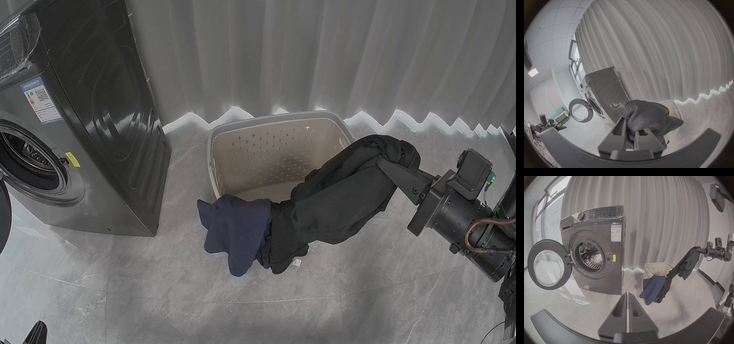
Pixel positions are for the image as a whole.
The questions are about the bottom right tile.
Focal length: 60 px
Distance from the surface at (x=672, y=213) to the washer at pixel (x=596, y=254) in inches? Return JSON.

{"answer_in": 50.8}

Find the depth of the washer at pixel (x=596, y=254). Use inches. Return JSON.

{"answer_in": 28.6}

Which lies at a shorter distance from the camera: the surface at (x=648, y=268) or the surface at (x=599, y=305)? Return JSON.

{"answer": "surface at (x=599, y=305)"}

